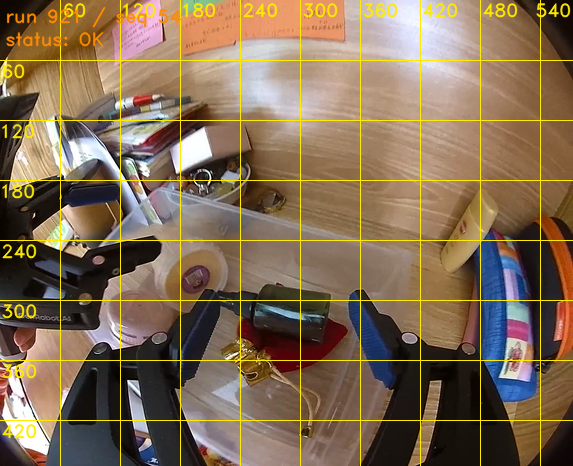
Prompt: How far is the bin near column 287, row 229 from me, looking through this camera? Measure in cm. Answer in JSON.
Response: {"estimate_cm": 17.0}

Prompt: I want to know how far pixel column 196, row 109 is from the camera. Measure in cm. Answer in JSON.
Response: {"estimate_cm": 23.7}

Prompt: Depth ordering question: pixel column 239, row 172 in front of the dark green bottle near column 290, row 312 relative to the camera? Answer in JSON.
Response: {"estimate": false}

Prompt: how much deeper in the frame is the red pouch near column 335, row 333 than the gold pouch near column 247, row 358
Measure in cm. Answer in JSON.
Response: {"estimate_cm": 2.6}

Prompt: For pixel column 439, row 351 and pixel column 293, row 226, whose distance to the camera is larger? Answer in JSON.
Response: {"estimate": "pixel column 293, row 226"}

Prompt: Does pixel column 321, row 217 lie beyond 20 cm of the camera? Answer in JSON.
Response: {"estimate": true}

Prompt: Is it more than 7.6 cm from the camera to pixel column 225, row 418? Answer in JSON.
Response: {"estimate": true}

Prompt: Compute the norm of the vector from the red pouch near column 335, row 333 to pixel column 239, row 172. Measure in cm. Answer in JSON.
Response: {"estimate_cm": 20.3}

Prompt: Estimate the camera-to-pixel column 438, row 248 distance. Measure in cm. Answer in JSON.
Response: {"estimate_cm": 23.7}

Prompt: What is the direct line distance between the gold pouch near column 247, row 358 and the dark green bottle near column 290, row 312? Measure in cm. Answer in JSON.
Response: {"estimate_cm": 4.6}

